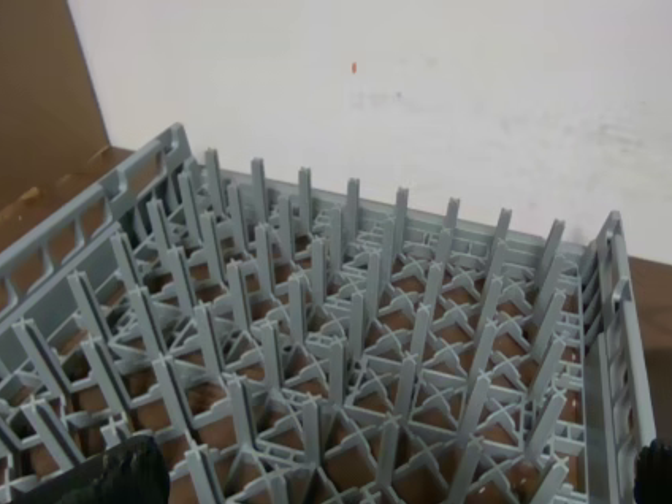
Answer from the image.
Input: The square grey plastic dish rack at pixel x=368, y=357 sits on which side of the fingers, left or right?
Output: Left
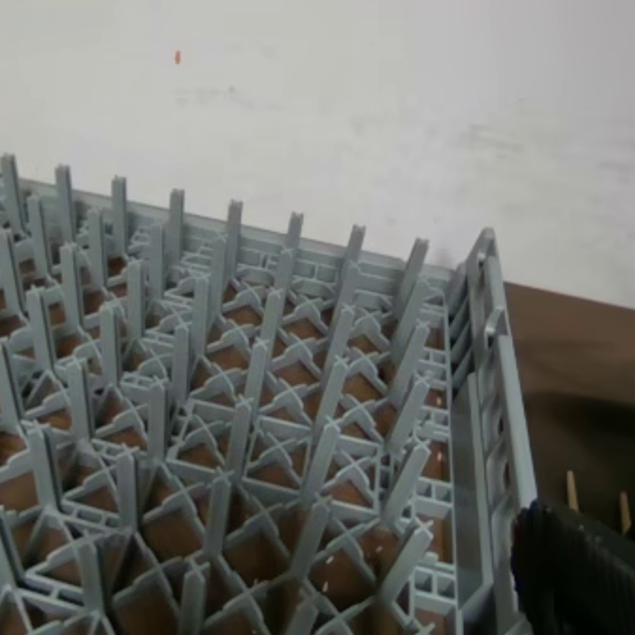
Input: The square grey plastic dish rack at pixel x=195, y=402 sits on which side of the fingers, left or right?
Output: Left
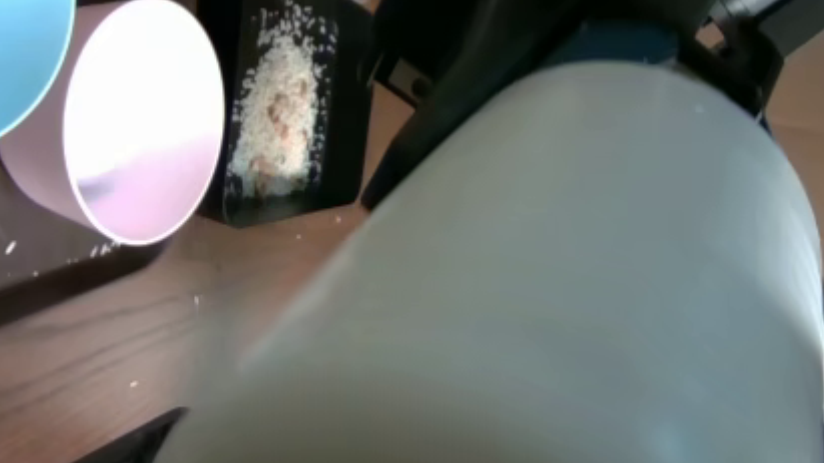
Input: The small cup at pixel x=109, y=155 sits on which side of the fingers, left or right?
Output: Left
